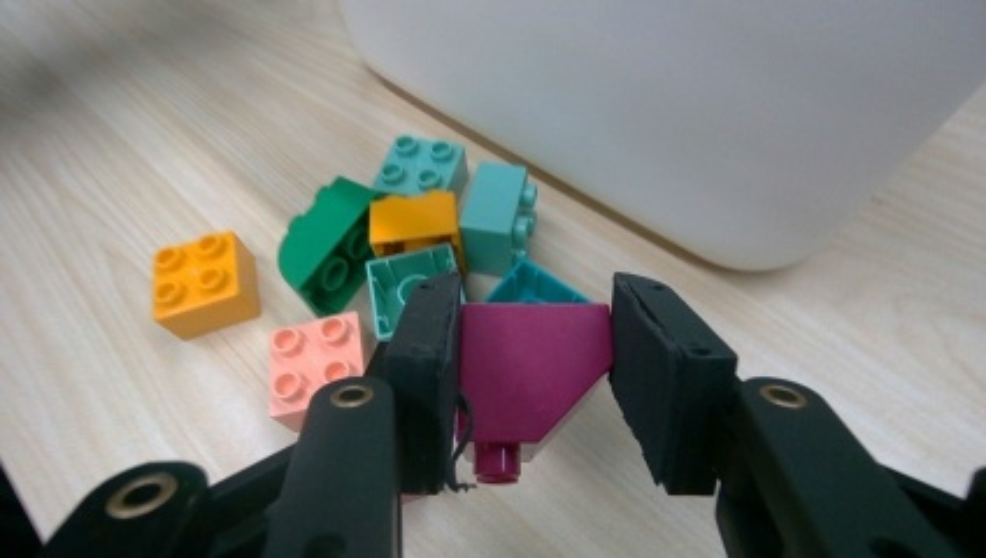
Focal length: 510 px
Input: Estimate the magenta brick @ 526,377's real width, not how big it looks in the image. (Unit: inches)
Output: 0.9 in.
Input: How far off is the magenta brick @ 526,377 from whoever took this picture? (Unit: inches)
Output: 3.8 in.
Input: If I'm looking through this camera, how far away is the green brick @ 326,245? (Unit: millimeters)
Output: 178 mm.
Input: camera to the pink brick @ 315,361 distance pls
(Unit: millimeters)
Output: 168 mm.
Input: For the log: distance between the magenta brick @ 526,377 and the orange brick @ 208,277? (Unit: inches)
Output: 5.7 in.
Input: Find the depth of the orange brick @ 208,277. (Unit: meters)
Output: 0.187 m.
